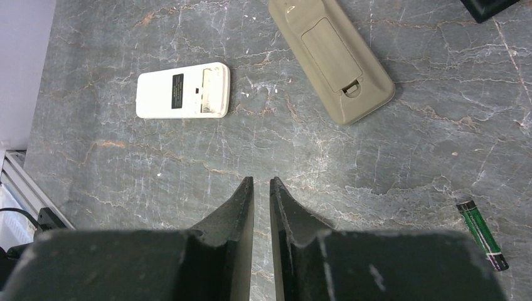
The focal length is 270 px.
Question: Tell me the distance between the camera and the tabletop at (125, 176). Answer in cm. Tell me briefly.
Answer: It's about 36.0 cm away.

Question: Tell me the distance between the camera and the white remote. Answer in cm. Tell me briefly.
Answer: It's about 28.4 cm away.

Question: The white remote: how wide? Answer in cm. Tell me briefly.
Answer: Close to 5.4 cm.

